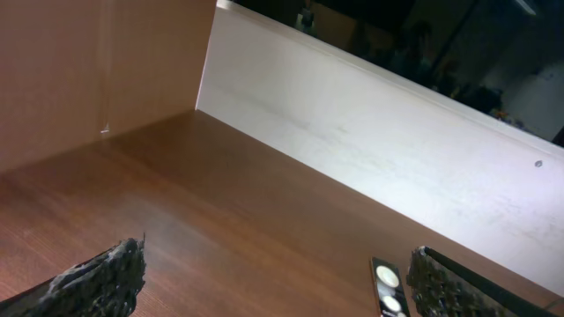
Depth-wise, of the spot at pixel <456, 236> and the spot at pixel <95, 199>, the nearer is the spot at pixel <95, 199>.
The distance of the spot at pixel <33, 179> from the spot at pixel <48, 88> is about 171 mm.
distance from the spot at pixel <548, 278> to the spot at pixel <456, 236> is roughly 293 mm
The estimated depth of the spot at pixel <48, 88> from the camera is 524 mm.
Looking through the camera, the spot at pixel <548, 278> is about 892 mm away.
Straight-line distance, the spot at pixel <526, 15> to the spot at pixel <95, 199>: 1128 mm.
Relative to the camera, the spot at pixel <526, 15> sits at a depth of 757 mm.
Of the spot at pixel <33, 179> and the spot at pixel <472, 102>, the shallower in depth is the spot at pixel <33, 179>.
